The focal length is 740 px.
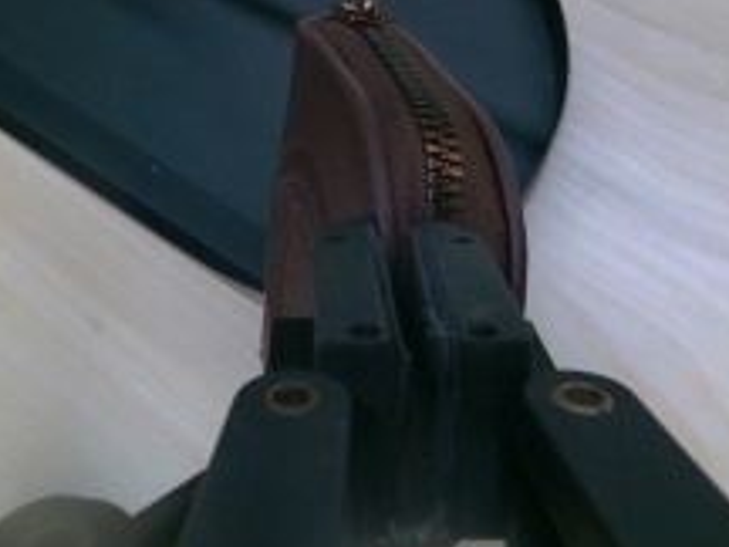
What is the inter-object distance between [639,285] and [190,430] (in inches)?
6.61

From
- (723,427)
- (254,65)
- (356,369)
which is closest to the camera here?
(356,369)

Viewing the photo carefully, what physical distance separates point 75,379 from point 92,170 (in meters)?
0.083

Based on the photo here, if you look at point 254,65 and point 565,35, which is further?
point 254,65

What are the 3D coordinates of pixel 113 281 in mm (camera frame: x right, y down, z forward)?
(-99, 3, 284)

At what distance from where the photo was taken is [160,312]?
0.280 meters

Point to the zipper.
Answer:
(433,119)

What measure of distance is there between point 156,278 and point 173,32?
9.7 centimetres

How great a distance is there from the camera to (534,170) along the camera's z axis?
0.254m

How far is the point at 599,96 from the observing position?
252 millimetres

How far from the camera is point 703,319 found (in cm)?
24.4

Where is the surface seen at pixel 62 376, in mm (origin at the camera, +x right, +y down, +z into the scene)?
(-120, 41, 286)

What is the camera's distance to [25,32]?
0.971 feet

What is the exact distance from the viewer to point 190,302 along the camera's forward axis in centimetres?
27.8

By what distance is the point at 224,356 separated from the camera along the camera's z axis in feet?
0.900

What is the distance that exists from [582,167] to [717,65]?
0.054 m

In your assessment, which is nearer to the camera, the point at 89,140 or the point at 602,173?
the point at 602,173

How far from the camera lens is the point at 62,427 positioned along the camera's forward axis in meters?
0.286
